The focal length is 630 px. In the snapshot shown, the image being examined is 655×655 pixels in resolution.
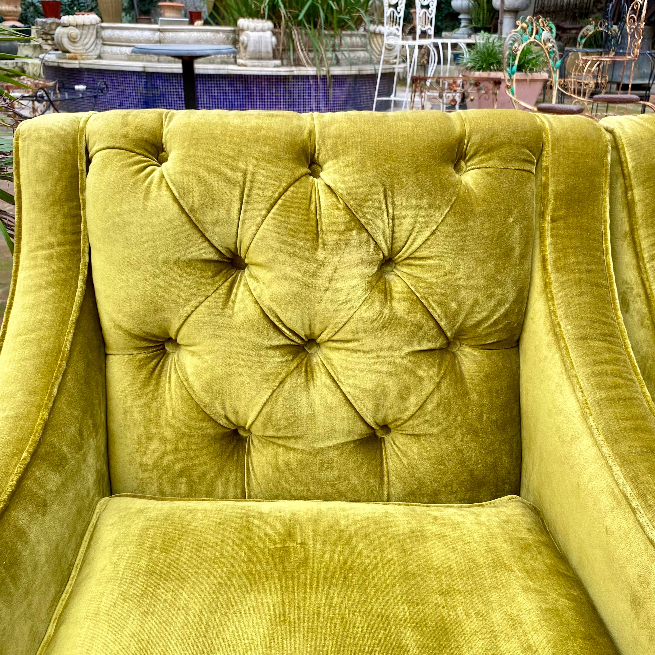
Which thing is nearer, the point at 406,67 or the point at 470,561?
the point at 470,561

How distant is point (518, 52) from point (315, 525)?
124 inches

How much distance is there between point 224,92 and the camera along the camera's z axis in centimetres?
450

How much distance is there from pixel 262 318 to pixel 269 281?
6cm

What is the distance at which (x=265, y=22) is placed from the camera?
425cm

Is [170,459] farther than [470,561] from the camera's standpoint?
Yes

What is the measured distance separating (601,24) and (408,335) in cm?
891

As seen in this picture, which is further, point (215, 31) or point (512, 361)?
point (215, 31)

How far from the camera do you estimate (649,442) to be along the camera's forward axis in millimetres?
828

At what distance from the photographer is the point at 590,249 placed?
0.99 metres

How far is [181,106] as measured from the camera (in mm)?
4680

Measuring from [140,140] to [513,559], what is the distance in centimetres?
80

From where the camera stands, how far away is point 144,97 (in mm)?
4684

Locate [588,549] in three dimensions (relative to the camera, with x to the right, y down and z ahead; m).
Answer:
(0.34, 0.29, 0.81)

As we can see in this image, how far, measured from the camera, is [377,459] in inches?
39.9

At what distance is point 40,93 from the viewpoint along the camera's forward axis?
15.9ft

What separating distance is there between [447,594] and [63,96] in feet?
16.0

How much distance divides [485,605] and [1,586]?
56 centimetres

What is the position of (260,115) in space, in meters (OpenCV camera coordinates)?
(-0.10, -0.33, 0.99)

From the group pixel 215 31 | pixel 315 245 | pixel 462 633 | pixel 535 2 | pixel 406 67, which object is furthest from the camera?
pixel 535 2

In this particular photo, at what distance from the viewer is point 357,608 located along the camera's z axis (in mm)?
737

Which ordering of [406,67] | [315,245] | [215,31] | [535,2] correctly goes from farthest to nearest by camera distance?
[535,2] > [406,67] > [215,31] > [315,245]

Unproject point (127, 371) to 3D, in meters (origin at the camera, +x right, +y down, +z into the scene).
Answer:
(-0.32, 0.07, 1.00)
